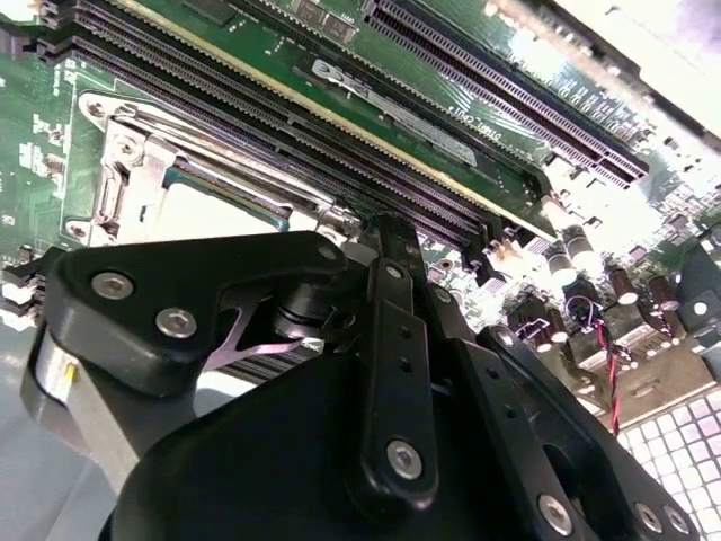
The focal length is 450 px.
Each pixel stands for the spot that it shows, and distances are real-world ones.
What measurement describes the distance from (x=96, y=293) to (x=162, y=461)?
30 mm

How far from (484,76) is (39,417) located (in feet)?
0.397

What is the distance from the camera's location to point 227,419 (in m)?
0.066

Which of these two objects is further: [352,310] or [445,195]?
[445,195]

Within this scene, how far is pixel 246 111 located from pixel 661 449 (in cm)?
17.7

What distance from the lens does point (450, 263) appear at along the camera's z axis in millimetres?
168

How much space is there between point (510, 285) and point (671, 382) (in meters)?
0.065

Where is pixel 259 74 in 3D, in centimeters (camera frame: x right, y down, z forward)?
(-2.1, -4.0, 9.3)

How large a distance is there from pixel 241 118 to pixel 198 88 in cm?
1.4

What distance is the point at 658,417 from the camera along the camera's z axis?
160 mm

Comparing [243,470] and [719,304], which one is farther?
[719,304]

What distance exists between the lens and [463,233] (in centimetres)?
15.4

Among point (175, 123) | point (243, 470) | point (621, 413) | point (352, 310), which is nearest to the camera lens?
point (243, 470)

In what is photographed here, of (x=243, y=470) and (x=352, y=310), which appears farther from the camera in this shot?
(x=352, y=310)

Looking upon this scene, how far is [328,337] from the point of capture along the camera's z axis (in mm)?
111

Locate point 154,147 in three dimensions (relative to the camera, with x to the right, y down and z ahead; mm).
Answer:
(-63, -37, 137)

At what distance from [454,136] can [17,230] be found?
0.170 m

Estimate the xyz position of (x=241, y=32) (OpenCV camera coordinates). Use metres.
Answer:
(-0.026, -0.053, 0.100)

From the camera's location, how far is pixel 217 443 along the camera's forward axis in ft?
0.202

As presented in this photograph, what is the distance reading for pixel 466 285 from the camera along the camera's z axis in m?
0.175

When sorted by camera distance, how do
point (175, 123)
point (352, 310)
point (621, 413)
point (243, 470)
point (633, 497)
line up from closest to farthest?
point (243, 470), point (633, 497), point (352, 310), point (175, 123), point (621, 413)

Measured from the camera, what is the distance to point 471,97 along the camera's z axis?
124mm

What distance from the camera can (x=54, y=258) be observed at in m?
0.176
